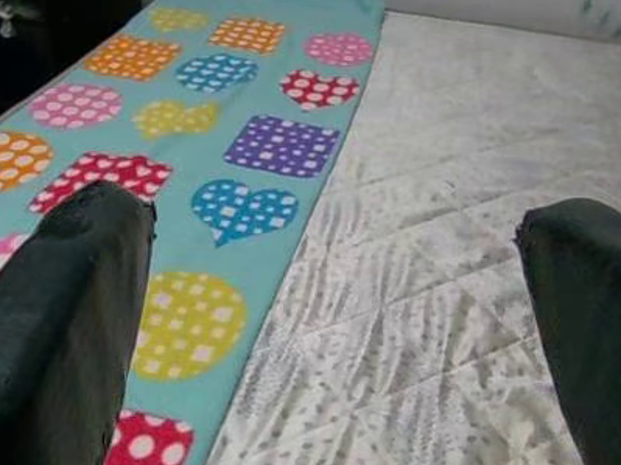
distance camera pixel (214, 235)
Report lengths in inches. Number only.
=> 27.4
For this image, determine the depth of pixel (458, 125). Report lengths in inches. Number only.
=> 36.2
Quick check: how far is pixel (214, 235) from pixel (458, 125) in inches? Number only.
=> 16.5
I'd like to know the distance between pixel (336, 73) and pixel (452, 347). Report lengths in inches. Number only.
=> 22.1
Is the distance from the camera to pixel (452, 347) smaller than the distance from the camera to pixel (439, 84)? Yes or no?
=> yes
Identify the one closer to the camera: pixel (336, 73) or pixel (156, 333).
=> pixel (156, 333)
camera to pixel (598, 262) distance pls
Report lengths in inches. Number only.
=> 3.2
